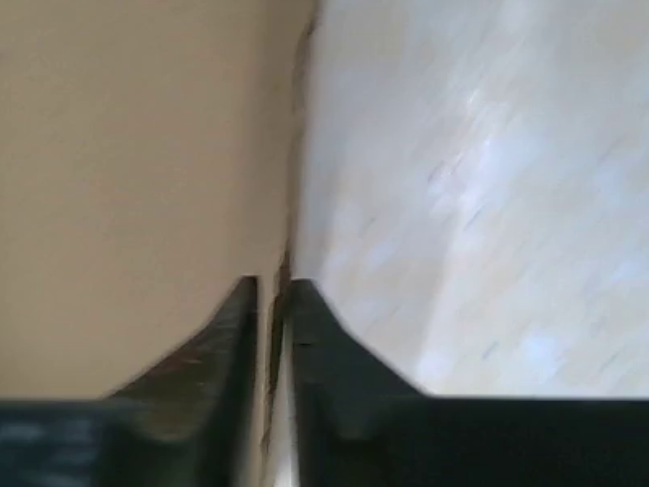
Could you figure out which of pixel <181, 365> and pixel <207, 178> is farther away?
My answer is pixel <207, 178>.

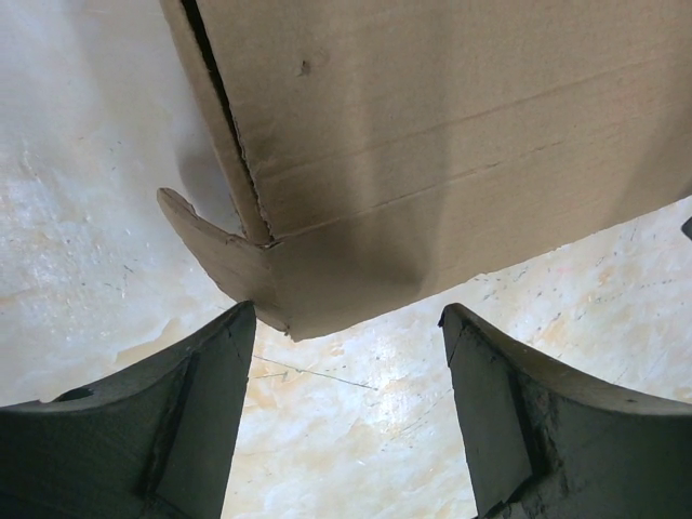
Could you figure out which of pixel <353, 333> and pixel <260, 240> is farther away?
My answer is pixel <353, 333>.

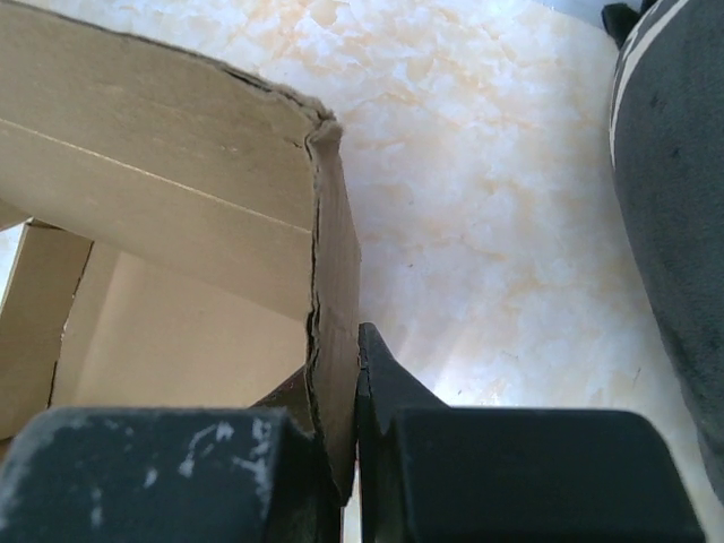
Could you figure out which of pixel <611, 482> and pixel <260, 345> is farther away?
My answer is pixel <260, 345>.

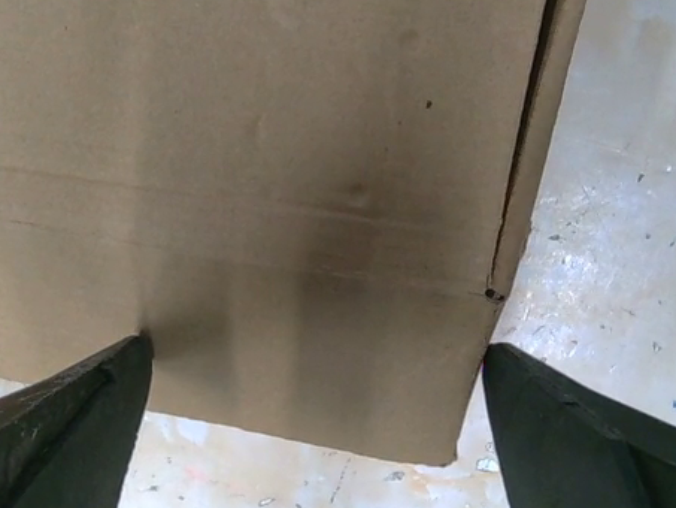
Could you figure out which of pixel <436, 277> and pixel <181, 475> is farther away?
My answer is pixel <181, 475>.

